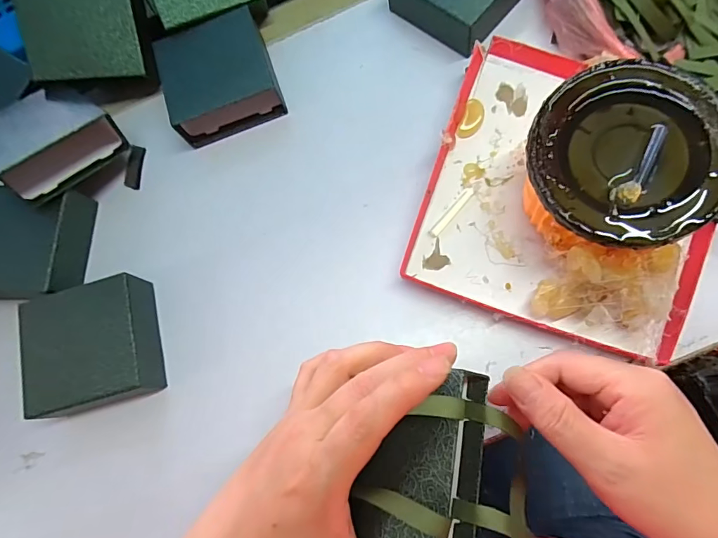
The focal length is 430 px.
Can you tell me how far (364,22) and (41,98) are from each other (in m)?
0.295

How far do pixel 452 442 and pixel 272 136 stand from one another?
0.303 meters

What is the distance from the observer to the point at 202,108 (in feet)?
1.256

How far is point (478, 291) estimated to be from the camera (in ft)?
1.057

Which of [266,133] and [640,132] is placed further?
[266,133]

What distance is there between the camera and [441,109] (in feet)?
1.226

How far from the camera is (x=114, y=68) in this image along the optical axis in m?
0.395

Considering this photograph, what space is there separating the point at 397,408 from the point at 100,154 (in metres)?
0.352

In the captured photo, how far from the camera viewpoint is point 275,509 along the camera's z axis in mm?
200

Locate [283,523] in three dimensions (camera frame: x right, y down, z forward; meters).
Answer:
(-0.035, 0.120, 0.198)

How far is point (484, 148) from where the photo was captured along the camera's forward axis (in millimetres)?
341

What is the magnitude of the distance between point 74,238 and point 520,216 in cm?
37.0

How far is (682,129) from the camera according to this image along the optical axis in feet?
0.832

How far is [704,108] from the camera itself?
0.820 feet

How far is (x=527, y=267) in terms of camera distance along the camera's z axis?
31.9cm

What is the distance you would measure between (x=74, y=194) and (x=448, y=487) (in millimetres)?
377

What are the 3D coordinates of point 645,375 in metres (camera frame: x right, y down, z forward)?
(0.137, 0.051, 0.196)

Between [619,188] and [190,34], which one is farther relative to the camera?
[190,34]

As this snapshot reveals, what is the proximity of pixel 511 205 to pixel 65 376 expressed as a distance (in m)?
0.360

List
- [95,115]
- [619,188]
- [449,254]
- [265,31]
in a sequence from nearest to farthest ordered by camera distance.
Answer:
[619,188] → [449,254] → [95,115] → [265,31]

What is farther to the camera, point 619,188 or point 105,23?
point 105,23

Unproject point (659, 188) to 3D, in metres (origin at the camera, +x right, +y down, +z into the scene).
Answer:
(0.180, -0.047, 0.250)

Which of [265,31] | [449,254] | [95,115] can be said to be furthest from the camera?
[265,31]
